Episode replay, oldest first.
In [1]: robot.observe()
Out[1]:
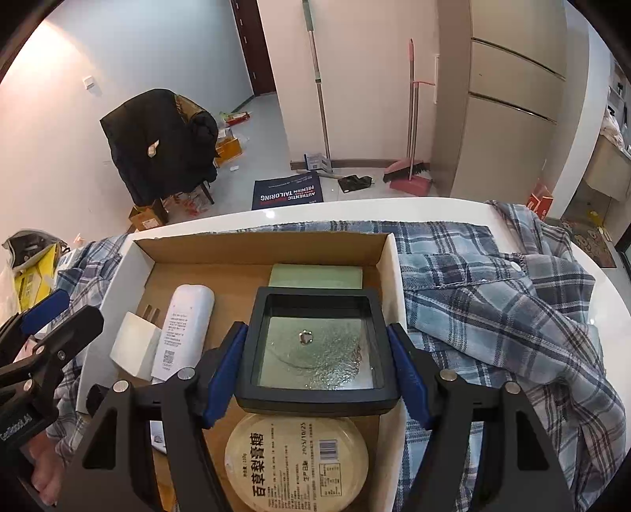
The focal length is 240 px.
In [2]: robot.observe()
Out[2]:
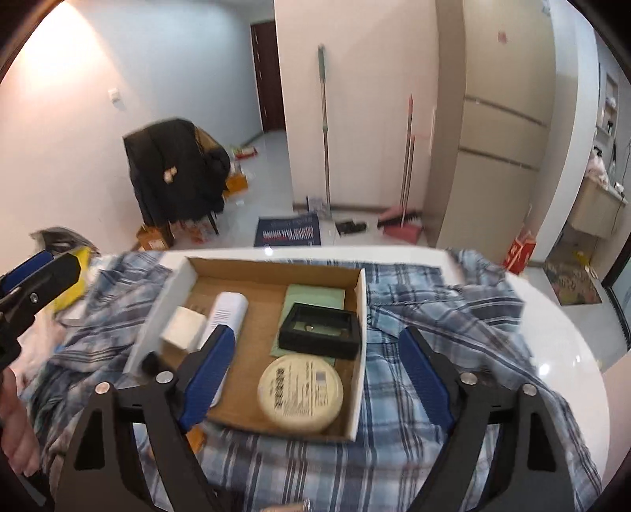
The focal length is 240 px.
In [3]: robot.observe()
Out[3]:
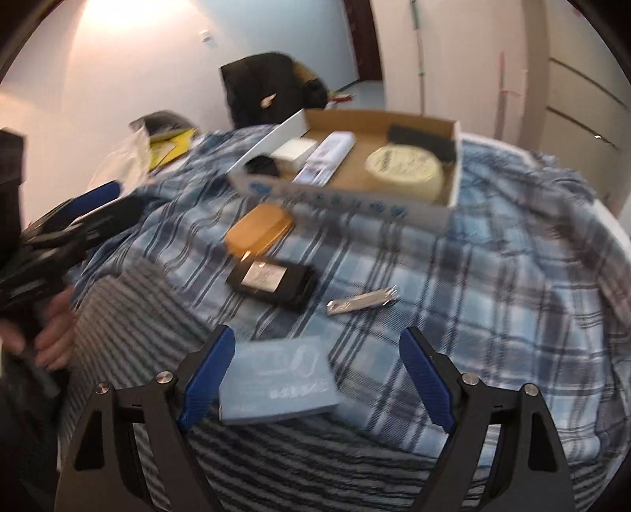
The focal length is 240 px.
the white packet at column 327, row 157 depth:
266 mm
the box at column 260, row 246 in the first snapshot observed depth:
180 mm
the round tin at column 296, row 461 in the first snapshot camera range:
82 mm
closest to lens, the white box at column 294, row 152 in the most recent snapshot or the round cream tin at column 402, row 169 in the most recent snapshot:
the round cream tin
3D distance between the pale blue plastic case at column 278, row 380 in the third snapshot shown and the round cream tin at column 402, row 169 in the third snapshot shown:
178 mm
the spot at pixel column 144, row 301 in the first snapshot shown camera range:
195 mm
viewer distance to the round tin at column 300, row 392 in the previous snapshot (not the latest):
173 mm
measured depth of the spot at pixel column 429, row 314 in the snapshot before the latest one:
248 mm
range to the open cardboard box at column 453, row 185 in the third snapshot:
170 mm
